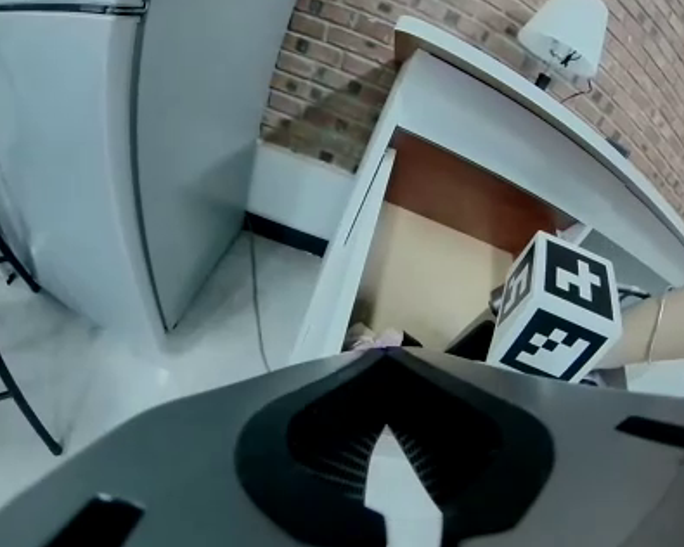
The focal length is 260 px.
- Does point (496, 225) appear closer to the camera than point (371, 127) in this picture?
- Yep
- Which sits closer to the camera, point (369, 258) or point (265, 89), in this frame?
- Point (369, 258)
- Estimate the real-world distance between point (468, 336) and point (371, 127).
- 26.8in
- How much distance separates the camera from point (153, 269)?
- 17.8in
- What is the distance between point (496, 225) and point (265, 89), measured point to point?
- 26.3in
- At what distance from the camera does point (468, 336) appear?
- 10.6in
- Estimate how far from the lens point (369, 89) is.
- 24.9in
